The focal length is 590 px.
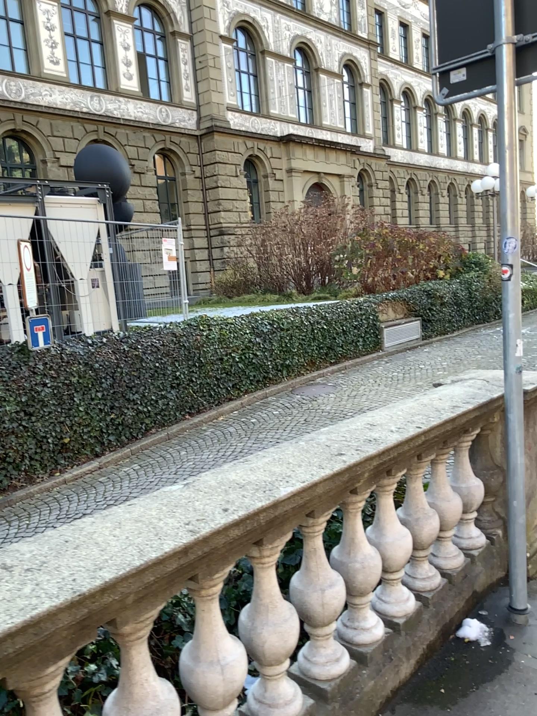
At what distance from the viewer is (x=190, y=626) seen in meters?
2.05

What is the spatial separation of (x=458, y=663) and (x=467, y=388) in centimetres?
120

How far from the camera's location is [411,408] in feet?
8.14

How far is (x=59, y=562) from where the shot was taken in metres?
1.24

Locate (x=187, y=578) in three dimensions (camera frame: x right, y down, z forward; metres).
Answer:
(-0.22, 0.62, 1.59)

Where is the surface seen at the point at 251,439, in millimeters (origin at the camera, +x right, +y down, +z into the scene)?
(-55, 313, 2078)

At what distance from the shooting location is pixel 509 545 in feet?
9.07

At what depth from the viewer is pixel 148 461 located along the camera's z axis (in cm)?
190

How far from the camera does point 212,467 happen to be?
1.80 meters

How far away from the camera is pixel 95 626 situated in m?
1.34

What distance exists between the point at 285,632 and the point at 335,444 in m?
0.61

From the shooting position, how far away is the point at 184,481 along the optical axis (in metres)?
1.69

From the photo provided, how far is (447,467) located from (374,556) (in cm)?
76

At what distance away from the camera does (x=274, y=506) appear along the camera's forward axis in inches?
64.6

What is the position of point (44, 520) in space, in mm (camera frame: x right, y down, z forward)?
(-540, 413, 1434)

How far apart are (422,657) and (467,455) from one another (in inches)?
40.7

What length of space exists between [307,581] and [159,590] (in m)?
0.72

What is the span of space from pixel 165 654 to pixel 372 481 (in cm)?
94
